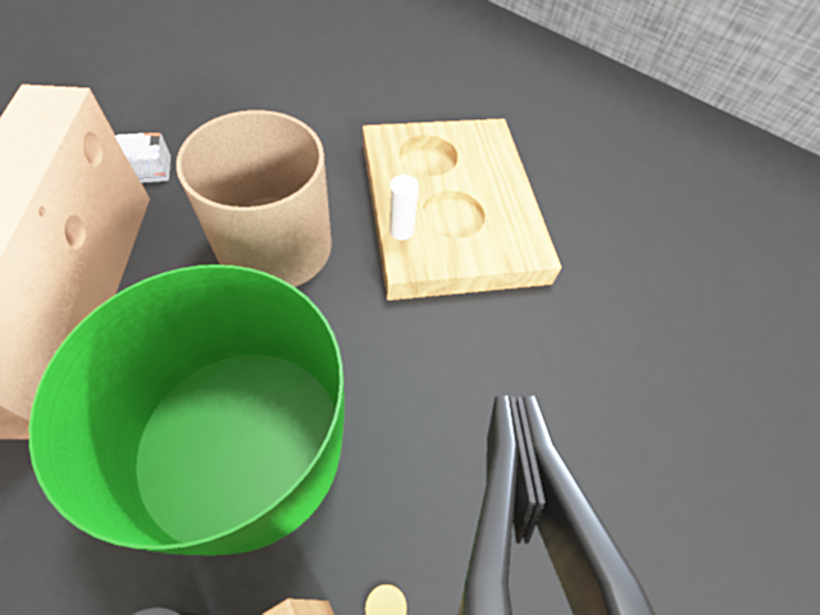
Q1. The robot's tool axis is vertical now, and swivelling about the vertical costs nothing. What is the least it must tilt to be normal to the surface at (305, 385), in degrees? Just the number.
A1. 0

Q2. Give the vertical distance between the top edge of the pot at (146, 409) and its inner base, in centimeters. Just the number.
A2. 8.3

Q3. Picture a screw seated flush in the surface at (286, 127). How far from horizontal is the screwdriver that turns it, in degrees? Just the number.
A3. 1

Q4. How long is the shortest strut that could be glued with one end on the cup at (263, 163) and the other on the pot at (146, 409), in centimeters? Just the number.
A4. 4.2

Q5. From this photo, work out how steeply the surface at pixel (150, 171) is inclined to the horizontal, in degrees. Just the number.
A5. 90

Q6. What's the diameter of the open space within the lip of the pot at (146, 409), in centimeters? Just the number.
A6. 11.5

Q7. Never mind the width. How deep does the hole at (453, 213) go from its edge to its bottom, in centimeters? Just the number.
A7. 0.7

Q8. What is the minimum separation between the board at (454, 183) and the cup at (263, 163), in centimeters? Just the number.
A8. 3.3

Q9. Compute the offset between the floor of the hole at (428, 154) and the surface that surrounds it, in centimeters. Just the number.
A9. 1.2

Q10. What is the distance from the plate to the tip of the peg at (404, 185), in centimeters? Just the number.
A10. 4.1

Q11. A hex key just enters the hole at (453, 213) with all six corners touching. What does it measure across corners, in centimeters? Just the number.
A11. 4.4

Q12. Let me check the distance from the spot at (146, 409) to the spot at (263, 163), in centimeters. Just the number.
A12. 16.9

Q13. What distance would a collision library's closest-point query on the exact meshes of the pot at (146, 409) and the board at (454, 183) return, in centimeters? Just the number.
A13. 7.0

